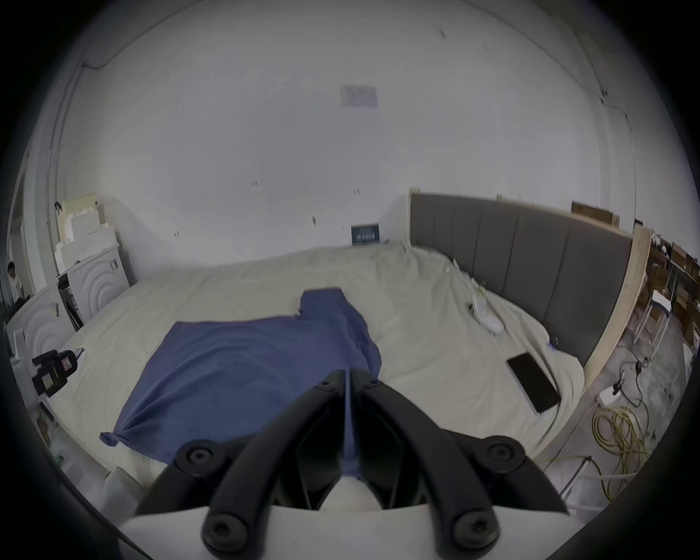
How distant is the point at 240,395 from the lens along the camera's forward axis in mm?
325

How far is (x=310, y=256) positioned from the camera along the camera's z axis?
3.569 feet

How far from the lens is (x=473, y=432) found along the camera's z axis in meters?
0.23

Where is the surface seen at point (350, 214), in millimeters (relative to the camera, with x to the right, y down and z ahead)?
(-1, -398, 1217)

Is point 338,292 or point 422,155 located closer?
point 338,292

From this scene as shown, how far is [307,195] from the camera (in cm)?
113.4

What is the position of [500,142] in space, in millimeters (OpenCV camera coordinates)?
(1181, -1086, 1100)

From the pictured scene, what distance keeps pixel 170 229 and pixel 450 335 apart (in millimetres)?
1654

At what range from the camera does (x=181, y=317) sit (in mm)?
575

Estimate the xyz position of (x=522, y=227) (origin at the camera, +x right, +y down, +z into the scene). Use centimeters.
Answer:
(44.2, -13.7, 40.2)

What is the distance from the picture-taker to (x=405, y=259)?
2.878 ft

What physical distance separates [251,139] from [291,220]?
568 mm

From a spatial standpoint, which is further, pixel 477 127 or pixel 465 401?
pixel 477 127

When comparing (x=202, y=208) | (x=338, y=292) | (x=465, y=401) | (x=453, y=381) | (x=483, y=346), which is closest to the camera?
(x=465, y=401)

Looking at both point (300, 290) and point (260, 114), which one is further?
point (260, 114)

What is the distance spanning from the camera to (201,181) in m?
0.97

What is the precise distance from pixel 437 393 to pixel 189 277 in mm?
1275

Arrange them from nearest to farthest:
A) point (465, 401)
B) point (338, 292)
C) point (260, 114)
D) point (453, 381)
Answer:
point (465, 401)
point (453, 381)
point (338, 292)
point (260, 114)

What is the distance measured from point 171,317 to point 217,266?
667 millimetres

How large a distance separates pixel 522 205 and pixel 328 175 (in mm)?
1003

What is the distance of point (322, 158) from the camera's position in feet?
3.48

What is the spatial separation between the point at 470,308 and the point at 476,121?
57.80 inches

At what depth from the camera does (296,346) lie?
1.489 feet
